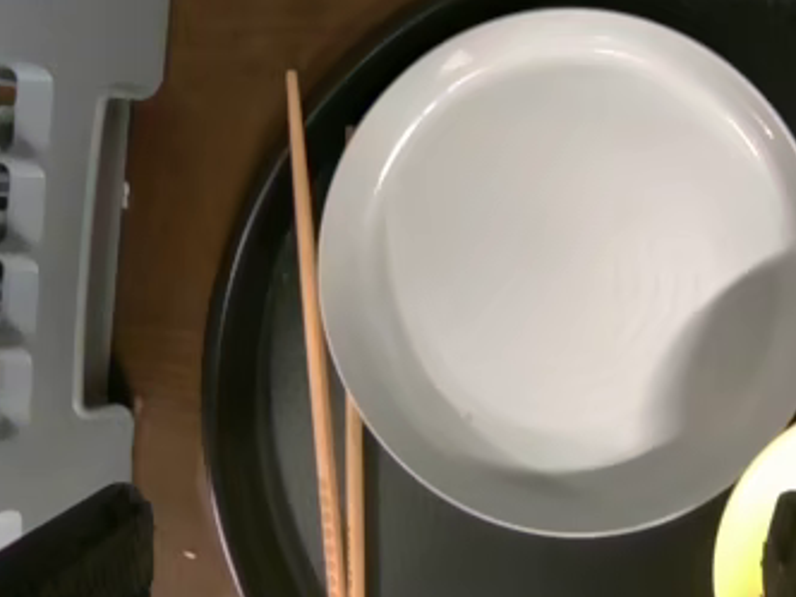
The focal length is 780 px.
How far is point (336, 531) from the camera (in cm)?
32.7
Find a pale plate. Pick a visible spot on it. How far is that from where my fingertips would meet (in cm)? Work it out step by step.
Where the fingertips would meet: pixel (451, 528), depth ≈ 9.5 cm
Pale plate: pixel (574, 233), depth ≈ 29.1 cm
Ahead = object depth - fingertip depth = 29.1 - 9.5 = 19.6 cm
Right of the fingertips ≈ 4.5 cm
Down from the fingertips ≈ -3.8 cm
Total distance = sqrt(ahead^2 + right^2 + down^2) = sqrt(19.6^2 + 4.5^2 + (-3.8)^2) = 20.5 cm
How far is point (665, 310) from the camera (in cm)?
27.7
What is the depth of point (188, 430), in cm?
37.4
